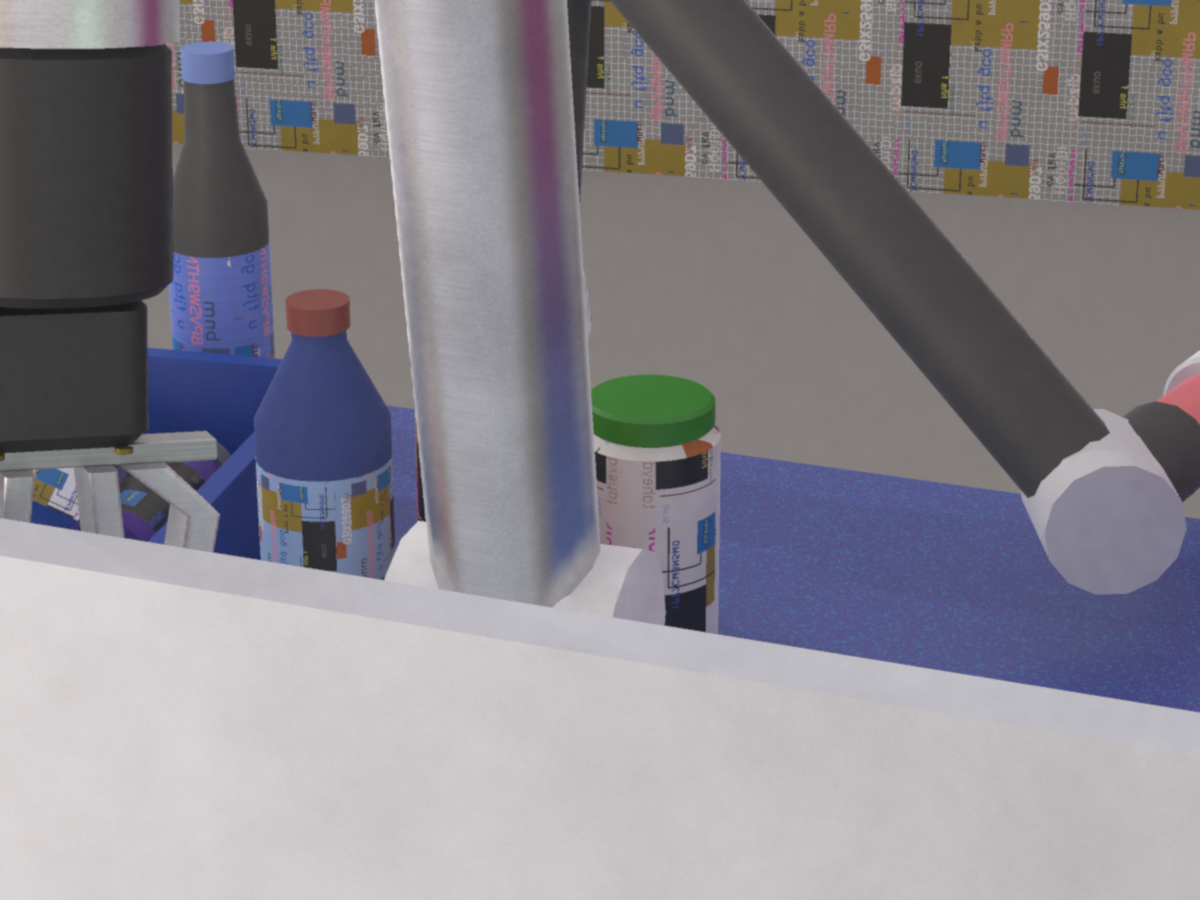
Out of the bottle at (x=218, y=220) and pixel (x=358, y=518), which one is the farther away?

The bottle at (x=218, y=220) is the farther one.

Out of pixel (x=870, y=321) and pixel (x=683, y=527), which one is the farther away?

Pixel (x=870, y=321) is the farther one.

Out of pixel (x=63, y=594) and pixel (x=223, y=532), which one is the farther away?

Pixel (x=223, y=532) is the farther one.

